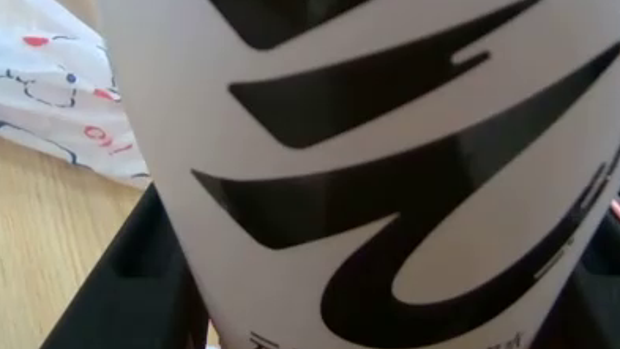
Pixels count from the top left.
**Question:** quick q: the bottle at pixel (401, 111) under 1 inch from the cam?
**Answer:** No

**Question:** which of pixel (420, 21) and pixel (119, 311) does the camera see from farther away
**Answer:** Pixel (119, 311)

**Question:** Camera distance of pixel (81, 3)?
**Answer:** 15.5 inches

**Question:** The bottle at pixel (401, 111) is how far from pixel (420, 21)?
**Answer:** 0.4 inches

**Question:** Between pixel (44, 288) and pixel (245, 329), which is nearer the lens?
**Answer:** Pixel (245, 329)

**Question:** Need depth of pixel (579, 237) from the camera.
**Answer:** 2.7 inches

